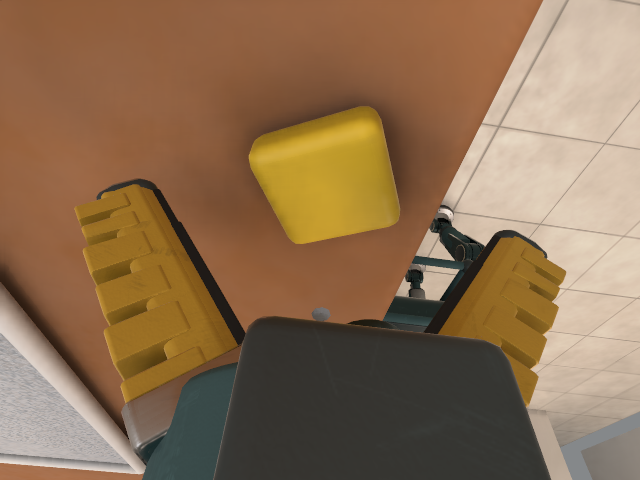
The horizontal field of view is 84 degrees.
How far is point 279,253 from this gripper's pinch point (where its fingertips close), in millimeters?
54

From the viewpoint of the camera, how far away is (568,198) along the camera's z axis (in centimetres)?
108.8

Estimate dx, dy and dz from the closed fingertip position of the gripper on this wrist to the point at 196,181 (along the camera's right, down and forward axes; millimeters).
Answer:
(-54, -23, 19)

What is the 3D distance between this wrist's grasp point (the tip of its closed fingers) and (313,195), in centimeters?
1.6

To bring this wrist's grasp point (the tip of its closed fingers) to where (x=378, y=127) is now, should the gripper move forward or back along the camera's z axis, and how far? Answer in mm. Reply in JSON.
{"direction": "back", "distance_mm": 17}

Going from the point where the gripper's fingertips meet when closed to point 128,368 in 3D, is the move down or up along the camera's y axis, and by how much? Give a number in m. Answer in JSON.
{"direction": "down", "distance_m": 0.029}

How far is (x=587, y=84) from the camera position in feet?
2.79

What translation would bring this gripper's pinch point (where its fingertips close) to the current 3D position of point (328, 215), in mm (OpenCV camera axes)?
(1, -8, 5)

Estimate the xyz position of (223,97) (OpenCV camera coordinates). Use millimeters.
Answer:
(-34, -49, 123)

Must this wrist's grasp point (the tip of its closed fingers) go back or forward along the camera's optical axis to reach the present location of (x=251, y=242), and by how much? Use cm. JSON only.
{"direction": "forward", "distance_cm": 4.4}

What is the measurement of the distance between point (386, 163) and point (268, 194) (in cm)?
4.4

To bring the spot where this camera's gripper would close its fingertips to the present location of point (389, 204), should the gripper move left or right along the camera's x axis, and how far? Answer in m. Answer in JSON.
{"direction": "right", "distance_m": 0.023}

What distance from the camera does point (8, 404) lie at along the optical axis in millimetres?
328

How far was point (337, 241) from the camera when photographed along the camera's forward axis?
0.17 meters

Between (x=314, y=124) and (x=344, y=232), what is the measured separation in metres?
0.04

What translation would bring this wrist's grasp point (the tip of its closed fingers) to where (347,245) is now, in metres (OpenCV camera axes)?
(0.011, 0.004, 0.042)

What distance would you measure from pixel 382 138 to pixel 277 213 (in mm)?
49

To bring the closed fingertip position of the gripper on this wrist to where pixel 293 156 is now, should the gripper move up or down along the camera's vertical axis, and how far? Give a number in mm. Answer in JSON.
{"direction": "up", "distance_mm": 26}

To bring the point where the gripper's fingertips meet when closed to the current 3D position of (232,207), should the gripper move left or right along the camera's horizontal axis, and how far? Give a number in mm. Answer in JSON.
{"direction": "left", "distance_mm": 42}

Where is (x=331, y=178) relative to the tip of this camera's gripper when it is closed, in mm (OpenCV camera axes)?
(2, -20, -7)
